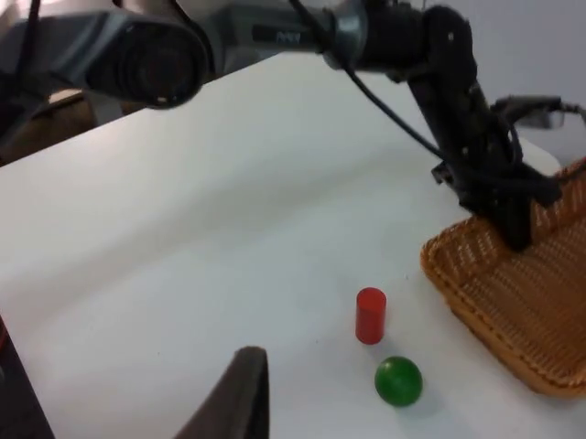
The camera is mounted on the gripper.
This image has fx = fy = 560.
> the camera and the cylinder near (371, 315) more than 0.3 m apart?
Yes
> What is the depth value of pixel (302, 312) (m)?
0.61
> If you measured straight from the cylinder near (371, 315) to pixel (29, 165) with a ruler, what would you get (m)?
0.56
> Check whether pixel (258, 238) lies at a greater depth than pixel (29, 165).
No
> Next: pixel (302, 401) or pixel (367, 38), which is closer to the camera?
pixel (367, 38)
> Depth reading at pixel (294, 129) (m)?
0.84
